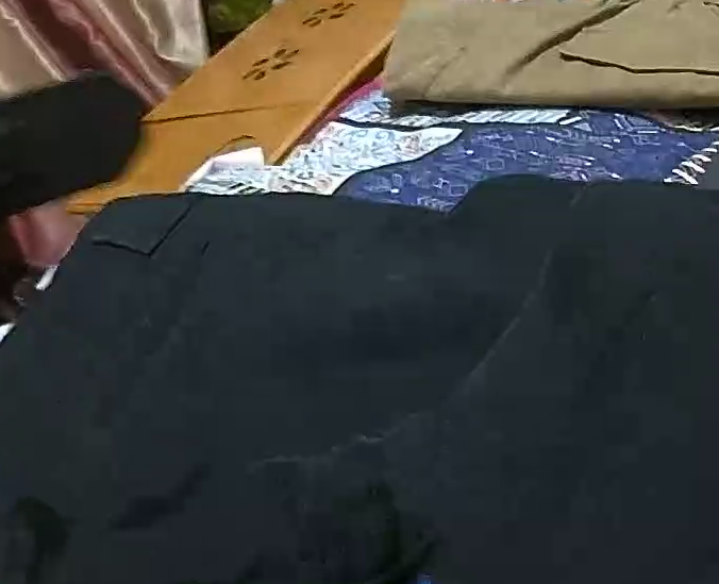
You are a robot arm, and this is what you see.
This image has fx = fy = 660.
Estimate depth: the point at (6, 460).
About 25.1 cm.
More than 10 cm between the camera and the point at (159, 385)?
Yes.
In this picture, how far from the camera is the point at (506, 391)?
About 16.2 cm.
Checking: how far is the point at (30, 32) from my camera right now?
About 143.0 cm.
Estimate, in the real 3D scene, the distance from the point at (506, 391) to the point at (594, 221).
About 6.7 cm.
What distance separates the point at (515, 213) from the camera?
About 24.6 cm.
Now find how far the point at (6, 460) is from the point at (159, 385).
About 8.1 cm.
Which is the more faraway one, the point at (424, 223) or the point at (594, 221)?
The point at (424, 223).
